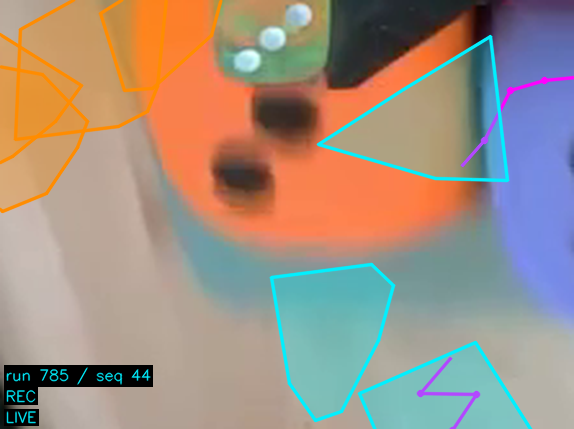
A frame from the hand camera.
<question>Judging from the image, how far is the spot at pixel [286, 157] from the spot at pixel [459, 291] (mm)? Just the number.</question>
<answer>132</answer>
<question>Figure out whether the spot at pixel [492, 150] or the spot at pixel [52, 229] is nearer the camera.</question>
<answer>spot at pixel [492, 150]</answer>
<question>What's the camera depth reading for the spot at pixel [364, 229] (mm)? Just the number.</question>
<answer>197</answer>
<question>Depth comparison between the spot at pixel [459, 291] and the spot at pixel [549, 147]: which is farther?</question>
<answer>spot at pixel [459, 291]</answer>
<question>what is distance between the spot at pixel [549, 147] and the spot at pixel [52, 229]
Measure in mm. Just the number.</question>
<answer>242</answer>
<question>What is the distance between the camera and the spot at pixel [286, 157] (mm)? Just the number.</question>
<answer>192</answer>
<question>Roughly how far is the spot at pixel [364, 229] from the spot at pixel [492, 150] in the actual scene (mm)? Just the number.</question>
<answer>37</answer>
